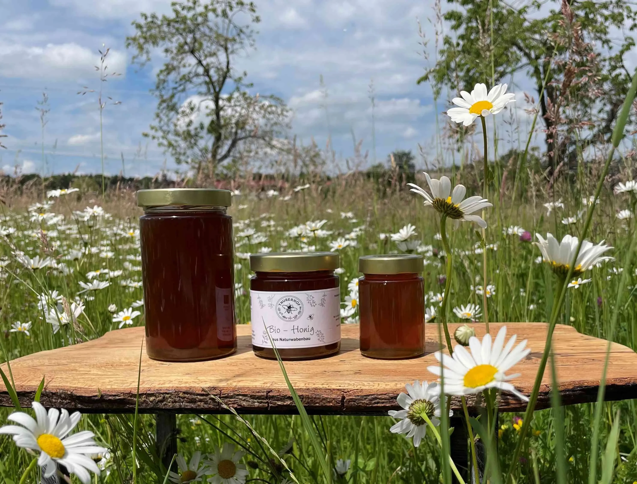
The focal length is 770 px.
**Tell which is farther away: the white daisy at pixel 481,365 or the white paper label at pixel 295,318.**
the white paper label

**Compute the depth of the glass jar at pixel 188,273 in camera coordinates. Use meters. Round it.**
0.66 m

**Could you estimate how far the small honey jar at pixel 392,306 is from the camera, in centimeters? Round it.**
65 cm

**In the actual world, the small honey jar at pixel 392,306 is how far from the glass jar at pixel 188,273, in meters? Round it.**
0.18 m

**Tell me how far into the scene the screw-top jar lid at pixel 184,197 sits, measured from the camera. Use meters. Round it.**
0.65 m

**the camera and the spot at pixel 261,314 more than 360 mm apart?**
yep

